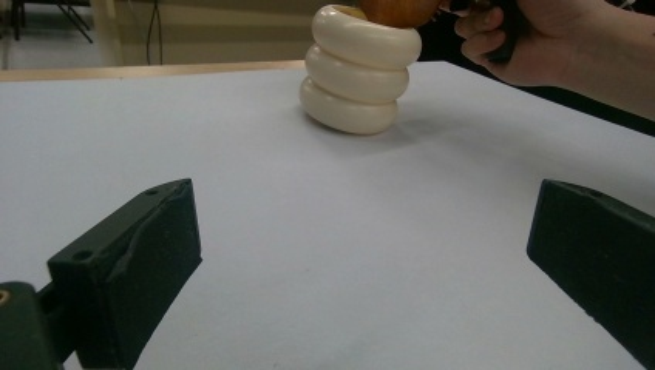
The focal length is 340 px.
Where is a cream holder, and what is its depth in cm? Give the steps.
Pixel: (362, 53)
Opposite edges: (333, 127), (371, 21)
Size in the image = sqrt((371 - 333)^2 + (127 - 21)^2) = 113 px
Real size ≈ 9.6 cm
Distance from the camera = focal length * real size / size in the image = 340 * 9.6 / 113 = 28.9 cm
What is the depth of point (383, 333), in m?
0.15
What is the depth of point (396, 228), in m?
0.22
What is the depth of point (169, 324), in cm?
14.1
